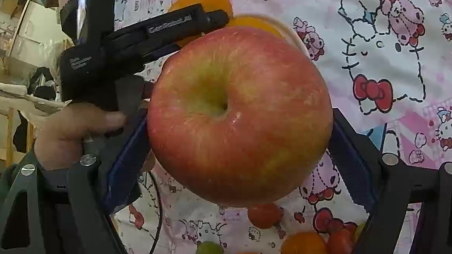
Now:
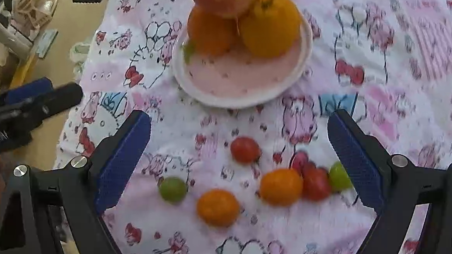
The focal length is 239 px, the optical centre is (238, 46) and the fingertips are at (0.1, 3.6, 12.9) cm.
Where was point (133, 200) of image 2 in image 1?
out of view
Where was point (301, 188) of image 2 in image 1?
[324, 251]
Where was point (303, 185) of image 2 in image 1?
[326, 248]
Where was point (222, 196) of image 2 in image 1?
out of view
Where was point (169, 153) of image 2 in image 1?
[200, 218]
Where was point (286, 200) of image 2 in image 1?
out of view
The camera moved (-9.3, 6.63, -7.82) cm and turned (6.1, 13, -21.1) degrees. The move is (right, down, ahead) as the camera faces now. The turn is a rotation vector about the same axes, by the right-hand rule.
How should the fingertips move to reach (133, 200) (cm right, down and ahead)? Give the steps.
Same point in image 1: out of view, so can't triangulate
Depth by eye ≈ 23.9 cm
Right of the camera ≈ -13.5 cm
Down from the camera ≈ 19.9 cm
Offset = (right, down, depth) − fingertips = (-13.5, 19.9, 23.9) − (0.1, 3.6, 12.9) = (-13.6, 16.3, 11.0) cm
Between the fingers? no
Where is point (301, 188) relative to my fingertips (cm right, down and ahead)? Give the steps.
Same point in image 1: (324, 251)
Lens distortion: too large to triangulate
Depth by eye ≈ 20.5 cm
Right of the camera ≈ 6.4 cm
Down from the camera ≈ 14.4 cm
Offset = (right, down, depth) − fingertips = (6.4, 14.4, 20.5) − (0.1, 3.6, 12.9) = (6.3, 10.8, 7.6) cm
Between the fingers? no
